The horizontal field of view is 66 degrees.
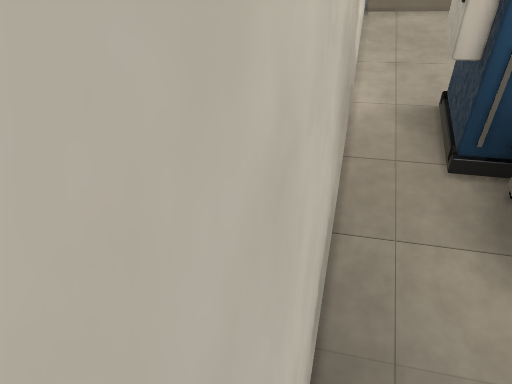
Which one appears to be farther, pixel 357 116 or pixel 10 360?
pixel 357 116

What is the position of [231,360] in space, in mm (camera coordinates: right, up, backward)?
(-18, -123, -286)

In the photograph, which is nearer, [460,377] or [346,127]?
[460,377]

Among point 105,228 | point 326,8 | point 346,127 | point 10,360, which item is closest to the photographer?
point 10,360

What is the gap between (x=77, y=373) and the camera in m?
0.115

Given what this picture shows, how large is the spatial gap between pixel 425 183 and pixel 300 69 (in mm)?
1725

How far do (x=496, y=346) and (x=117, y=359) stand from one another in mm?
1612

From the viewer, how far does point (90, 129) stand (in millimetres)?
109

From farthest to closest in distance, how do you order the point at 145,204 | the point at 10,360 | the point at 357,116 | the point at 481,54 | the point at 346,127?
1. the point at 357,116
2. the point at 346,127
3. the point at 481,54
4. the point at 145,204
5. the point at 10,360

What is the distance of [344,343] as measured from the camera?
1.442 meters

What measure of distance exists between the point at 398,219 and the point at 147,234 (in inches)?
71.87

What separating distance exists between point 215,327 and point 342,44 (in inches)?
41.30

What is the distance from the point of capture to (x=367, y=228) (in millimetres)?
1807

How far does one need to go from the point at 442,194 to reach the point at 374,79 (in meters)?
1.134

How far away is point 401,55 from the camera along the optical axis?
291.6cm

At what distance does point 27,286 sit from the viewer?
93 millimetres

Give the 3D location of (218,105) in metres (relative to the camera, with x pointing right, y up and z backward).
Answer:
(-0.020, 0.045, -0.205)

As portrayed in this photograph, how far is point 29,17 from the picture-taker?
86mm

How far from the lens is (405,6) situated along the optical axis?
343.8 cm

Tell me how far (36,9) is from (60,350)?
3.40 inches

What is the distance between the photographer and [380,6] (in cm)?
348.7

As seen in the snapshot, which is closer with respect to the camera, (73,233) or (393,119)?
(73,233)

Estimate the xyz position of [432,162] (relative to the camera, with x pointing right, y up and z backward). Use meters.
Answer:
(0.936, 0.156, -2.075)
